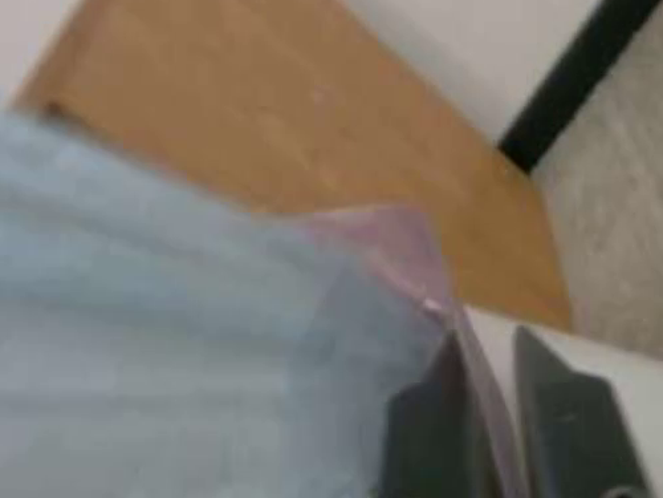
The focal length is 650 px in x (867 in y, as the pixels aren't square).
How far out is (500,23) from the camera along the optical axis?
0.691m

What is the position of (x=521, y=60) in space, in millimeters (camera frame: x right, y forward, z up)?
(211, 708, 156)

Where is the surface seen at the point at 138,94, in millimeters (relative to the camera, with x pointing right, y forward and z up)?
(-108, 405, 65)

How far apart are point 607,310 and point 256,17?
35.9 cm

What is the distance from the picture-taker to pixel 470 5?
684 millimetres

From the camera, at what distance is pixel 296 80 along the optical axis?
0.529 meters

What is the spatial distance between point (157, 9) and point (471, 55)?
1.191ft

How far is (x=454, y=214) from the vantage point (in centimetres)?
57.0

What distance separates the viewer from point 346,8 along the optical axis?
668mm

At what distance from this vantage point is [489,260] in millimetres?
562

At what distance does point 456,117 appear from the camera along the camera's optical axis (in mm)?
704

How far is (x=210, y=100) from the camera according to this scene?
44.5 cm

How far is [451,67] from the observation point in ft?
2.351

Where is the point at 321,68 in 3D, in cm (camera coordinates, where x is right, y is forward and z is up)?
(-0.5, 56.7, 11.2)
